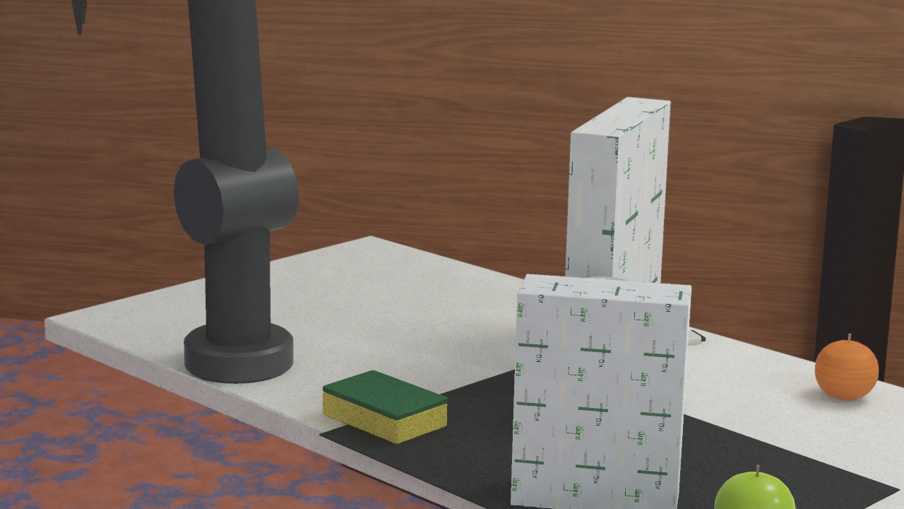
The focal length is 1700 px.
Work out how far the sponge at (385, 406) is from the camera's viewpoint. Roughly is fine. Don't use digits.
=> Six feet
How far back from the lens is point (789, 175)? Roughly is fine. Don't use digits.
=> Fourteen feet
Is the box at (599, 393) more than 9 feet from where the picture was taken?
=> No
Compare the depth of point (242, 374) and point (631, 437); which is closer to the camera?
=> Point (631, 437)
Does point (232, 68) or point (574, 67) sit farther from the camera?
=> Point (574, 67)
Please tell me the depth of point (310, 149) as seen from the camera. Roughly is fine. Don't use digits.
=> Fifteen feet
